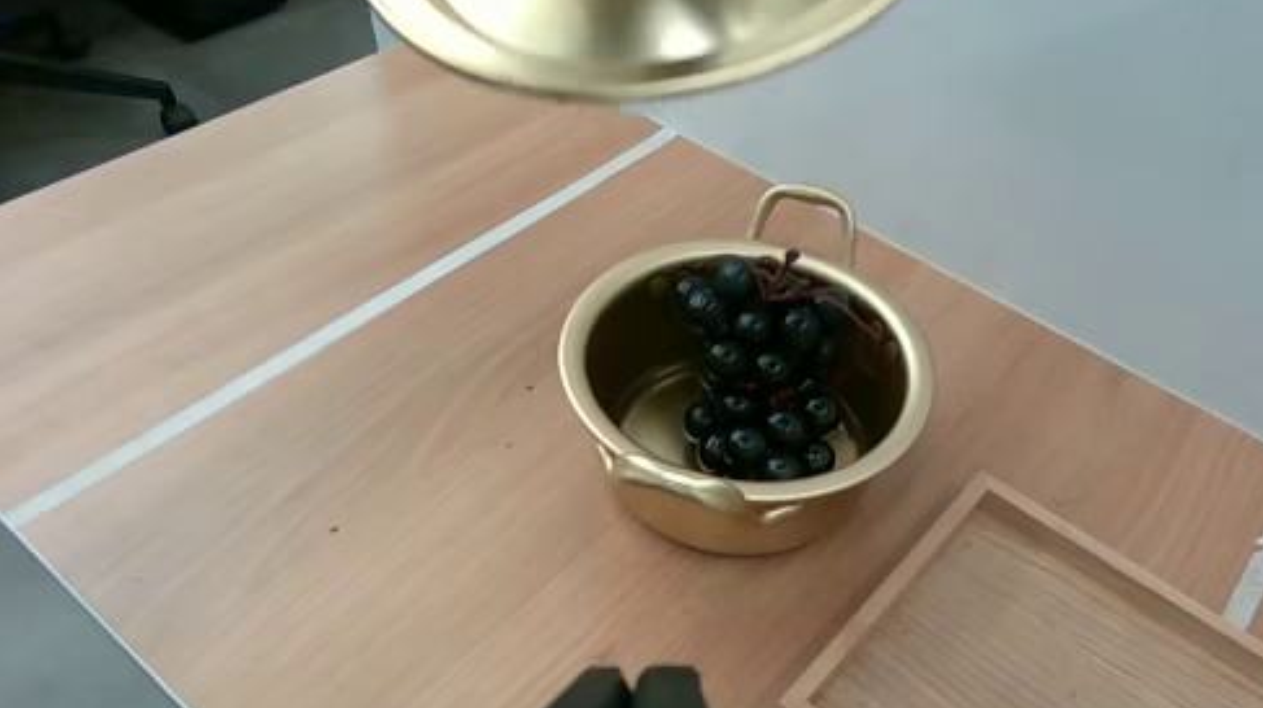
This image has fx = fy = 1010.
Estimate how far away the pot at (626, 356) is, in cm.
50.2
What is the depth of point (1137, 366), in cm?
57.0
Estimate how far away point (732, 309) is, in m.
0.473
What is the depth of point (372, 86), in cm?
69.8
